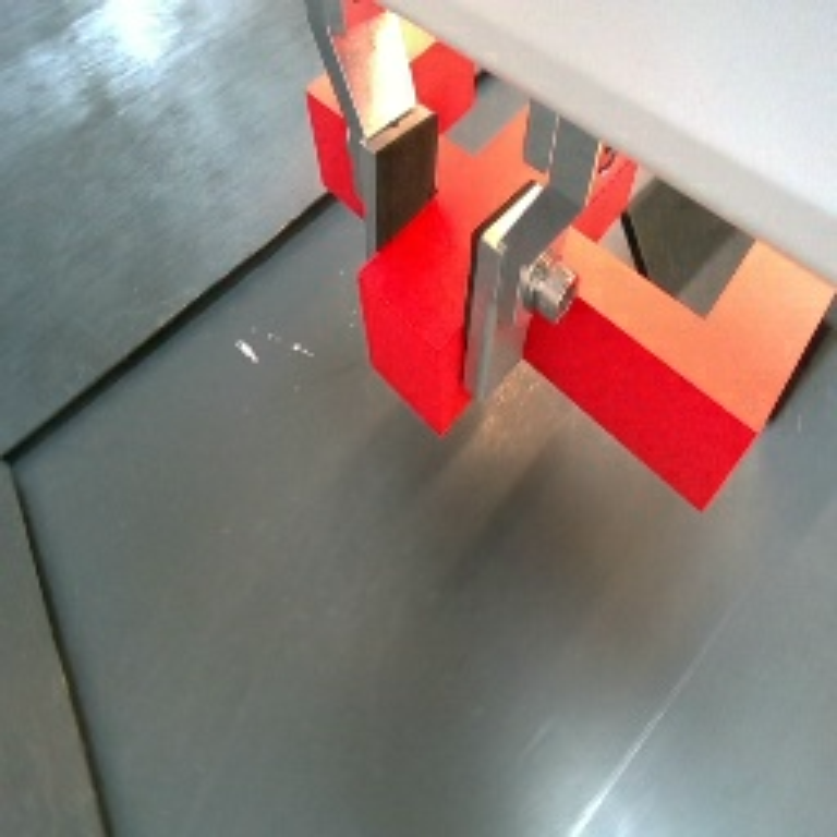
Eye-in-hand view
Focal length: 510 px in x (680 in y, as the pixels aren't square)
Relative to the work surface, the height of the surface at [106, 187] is 5.0 cm.
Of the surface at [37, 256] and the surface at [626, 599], the surface at [626, 599] is lower.
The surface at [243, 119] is 4.4 cm above the work surface.
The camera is 19.8 cm above the work surface.
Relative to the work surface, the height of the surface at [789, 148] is 15.9 cm.
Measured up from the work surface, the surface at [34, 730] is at 1.8 cm.
